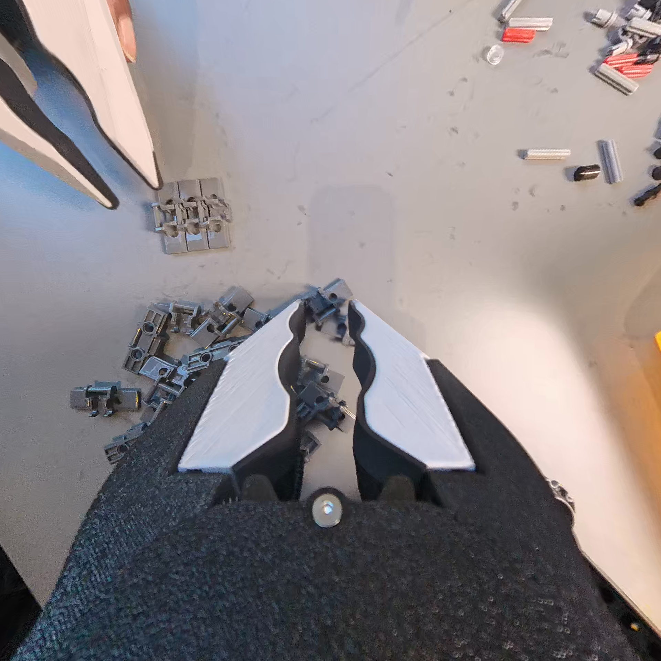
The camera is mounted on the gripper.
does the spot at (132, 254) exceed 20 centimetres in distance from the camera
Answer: No.
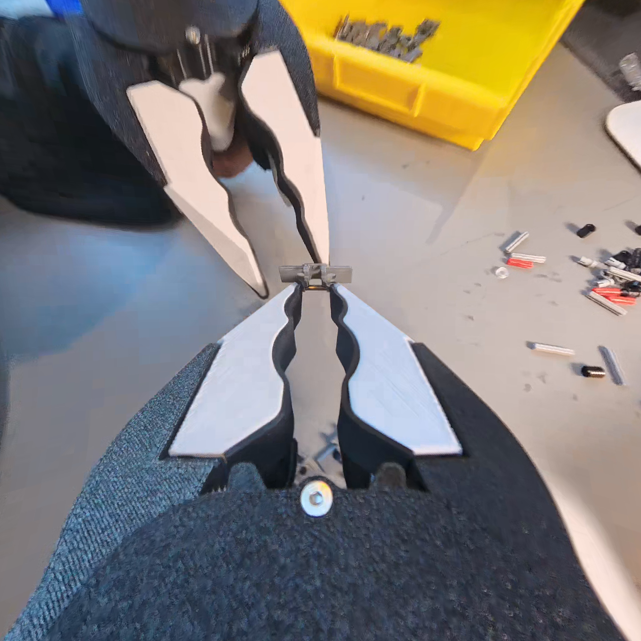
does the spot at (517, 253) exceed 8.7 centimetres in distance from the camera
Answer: Yes.
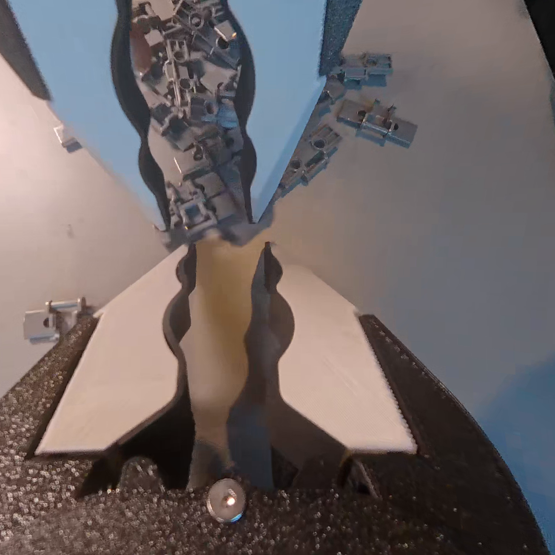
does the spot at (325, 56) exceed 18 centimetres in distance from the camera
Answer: No.
